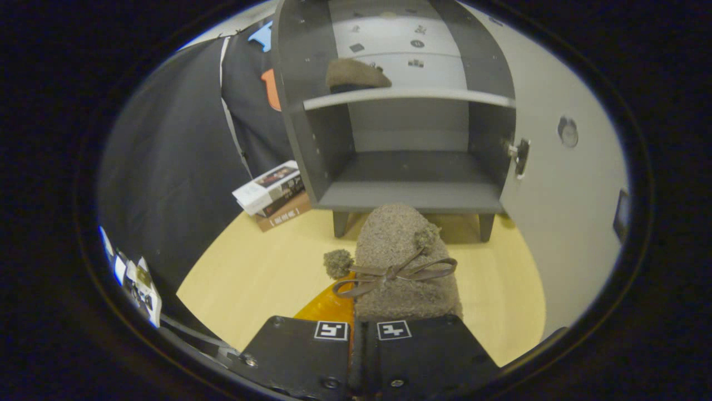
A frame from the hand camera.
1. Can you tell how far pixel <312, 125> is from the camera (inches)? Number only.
11.7
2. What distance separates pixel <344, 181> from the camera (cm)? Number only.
39.8
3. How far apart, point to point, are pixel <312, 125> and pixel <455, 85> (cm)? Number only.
40.9
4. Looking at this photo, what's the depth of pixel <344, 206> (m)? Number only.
0.325
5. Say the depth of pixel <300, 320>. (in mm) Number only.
66
